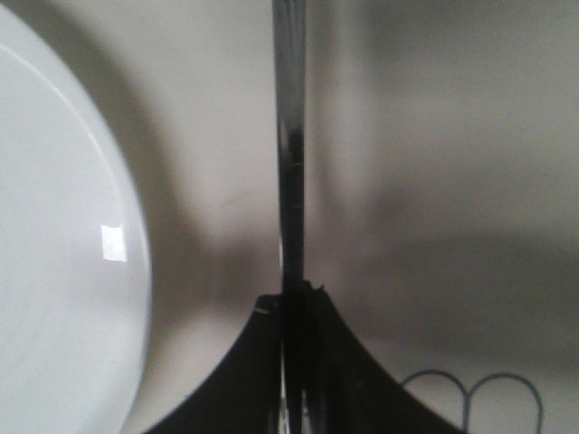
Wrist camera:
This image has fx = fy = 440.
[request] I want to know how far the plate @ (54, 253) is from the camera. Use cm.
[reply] 14.6
